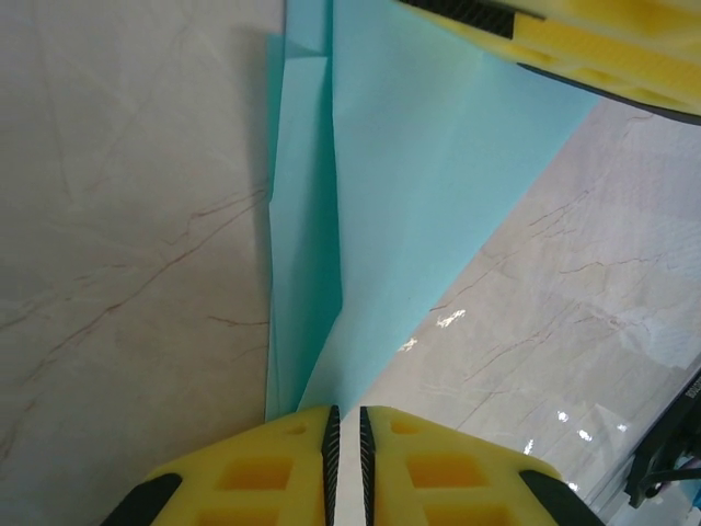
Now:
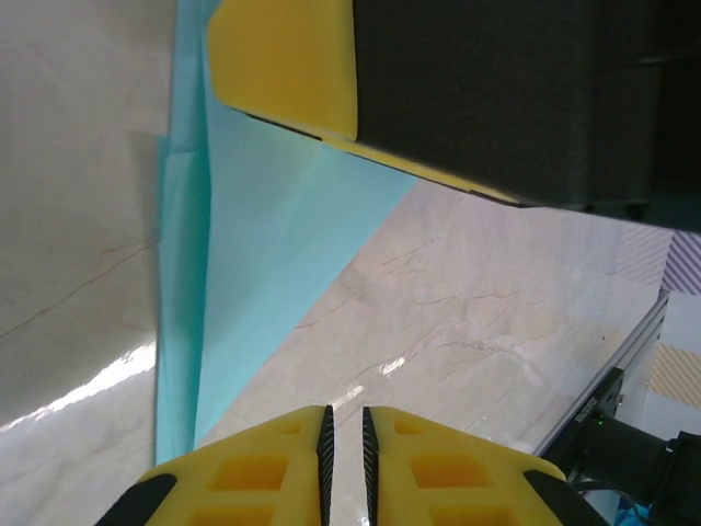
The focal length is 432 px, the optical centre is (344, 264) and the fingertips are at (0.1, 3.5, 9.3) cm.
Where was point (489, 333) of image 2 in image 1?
[624, 305]
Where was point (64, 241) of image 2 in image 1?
[138, 203]
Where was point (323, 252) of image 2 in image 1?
[469, 210]
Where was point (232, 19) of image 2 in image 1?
out of view
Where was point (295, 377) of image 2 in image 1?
[421, 372]
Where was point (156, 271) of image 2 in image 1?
[264, 242]
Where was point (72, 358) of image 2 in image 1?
[156, 368]
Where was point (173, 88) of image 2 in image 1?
out of view
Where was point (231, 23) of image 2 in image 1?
out of view
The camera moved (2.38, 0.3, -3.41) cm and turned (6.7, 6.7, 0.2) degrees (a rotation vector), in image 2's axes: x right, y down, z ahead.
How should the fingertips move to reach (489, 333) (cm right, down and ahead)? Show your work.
Match in image 1: (624, 305)
Lens distortion: small
Corrected for the turn = (624, 305) rotated by (-6.7, -6.7, -0.2) degrees = (561, 352)
Disparity in x = 561 - 489 = 72 px
Pixels from centre = 561 - 344 = 217 px
Depth = (focal length * move right - pixels from centre * move ahead) / disparity = (432 * 2.38 - 217 * (-3.41)) / 72 = (1028.16 - (-739.97)) / 72 = 1768.13 / 72 = 24.6 cm
Right of the camera = (x - centre x) * depth / focal length = (489 - 344) * 24.6 / 432 = 8.3 cm
Down from the camera = (y - centre y) * depth / focal length = (333 - 264) * 24.6 / 432 = 3.9 cm
From the fingertips = (right, down, depth) - fingertips = (8.3, 3.9, 24.6) - (0.1, 3.5, 9.3) = (8.2, 0.4, 15.3) cm
Would closing now pinch that exact spot? no
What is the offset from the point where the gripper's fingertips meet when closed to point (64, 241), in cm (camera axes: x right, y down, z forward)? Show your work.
Match in image 1: (138, 203)
Lens distortion: small
Corrected for the turn = (138, 203) rotated by (-6.7, -6.7, -0.2) degrees = (74, 252)
Disparity in y = 252 - 241 = 11 px
Pixels from centre = 252 - 264 = -12 px
Depth = (focal length * move down - pixels from centre * move ahead) / disparity = (432 * 0.3 - (-12) * (-3.41)) / 11 = (129.6 - 40.92) / 11 = 88.68 / 11 = 8.1 cm
Right of the camera = (x - centre x) * depth / focal length = (64 - 344) * 8.1 / 432 = -5.2 cm
Down from the camera = (y - centre y) * depth / focal length = (241 - 264) * 8.1 / 432 = -0.4 cm
From the fingertips = (right, down, depth) - fingertips = (-5.2, -0.4, 8.1) - (0.1, 3.5, 9.3) = (-5.3, -3.9, -1.2) cm
Would closing now pinch that exact spot? no
